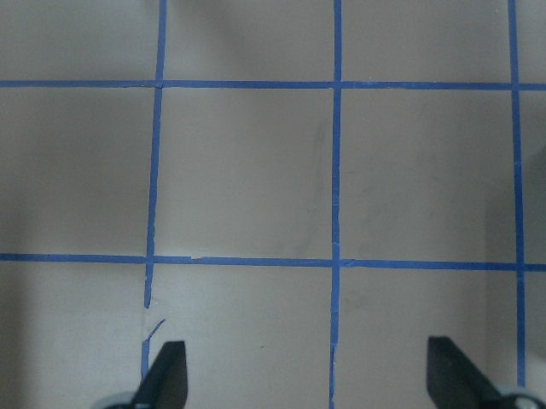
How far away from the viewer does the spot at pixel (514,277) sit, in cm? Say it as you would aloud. fifty-one centimetres
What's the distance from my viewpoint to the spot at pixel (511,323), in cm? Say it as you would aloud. fifty-one centimetres
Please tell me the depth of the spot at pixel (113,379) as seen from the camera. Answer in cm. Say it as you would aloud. fifty-two centimetres
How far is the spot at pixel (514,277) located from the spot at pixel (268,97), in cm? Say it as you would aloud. forty centimetres
